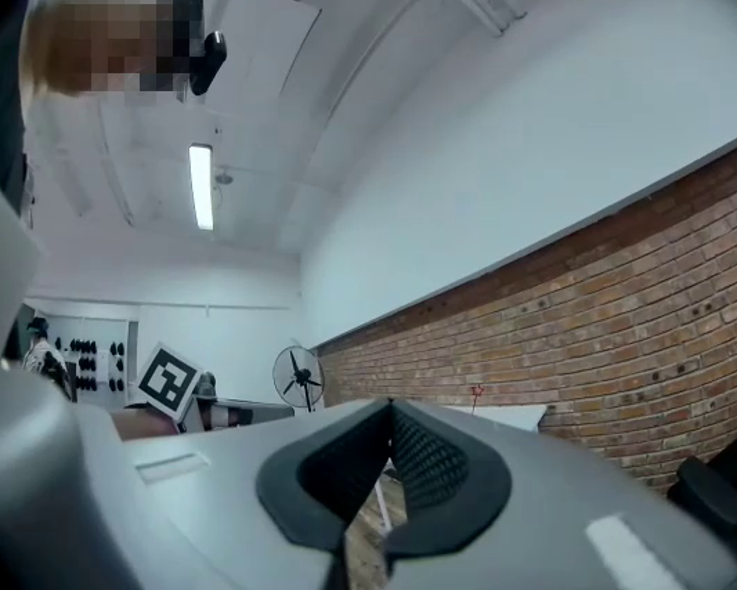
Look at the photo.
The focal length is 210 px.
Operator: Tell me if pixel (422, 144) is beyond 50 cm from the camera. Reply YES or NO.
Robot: YES
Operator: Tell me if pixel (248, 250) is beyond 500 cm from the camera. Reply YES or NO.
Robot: NO
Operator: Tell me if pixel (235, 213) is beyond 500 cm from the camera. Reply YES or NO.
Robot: NO
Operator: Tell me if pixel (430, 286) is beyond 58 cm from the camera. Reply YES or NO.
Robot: YES
